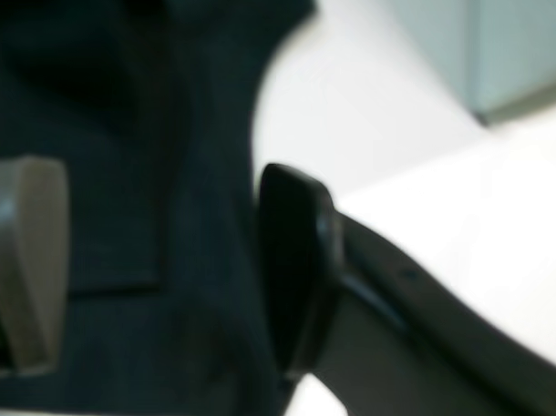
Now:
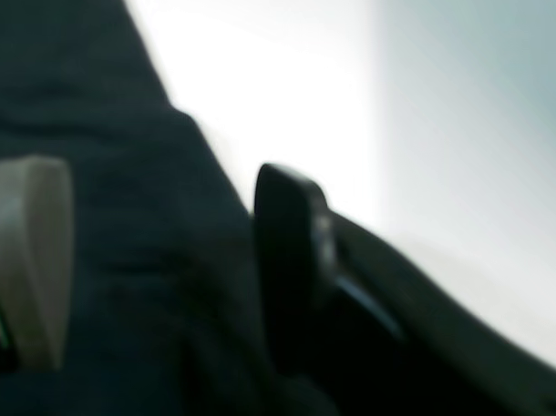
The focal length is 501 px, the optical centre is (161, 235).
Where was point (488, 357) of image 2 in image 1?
on the gripper
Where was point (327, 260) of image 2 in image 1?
on the gripper
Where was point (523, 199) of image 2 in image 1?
out of view
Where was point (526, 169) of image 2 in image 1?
out of view
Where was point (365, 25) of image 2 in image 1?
out of view
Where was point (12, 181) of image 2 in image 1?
on the gripper
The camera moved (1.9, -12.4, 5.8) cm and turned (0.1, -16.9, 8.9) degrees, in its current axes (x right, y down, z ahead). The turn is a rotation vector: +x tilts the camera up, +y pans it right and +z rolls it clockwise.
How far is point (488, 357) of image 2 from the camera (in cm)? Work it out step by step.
Same point in image 1: it moves with the camera, so can't triangulate
Depth by eye ≈ 6.1 cm
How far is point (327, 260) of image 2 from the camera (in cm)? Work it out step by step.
Same point in image 1: it moves with the camera, so can't triangulate
Depth by eye ≈ 8.2 cm
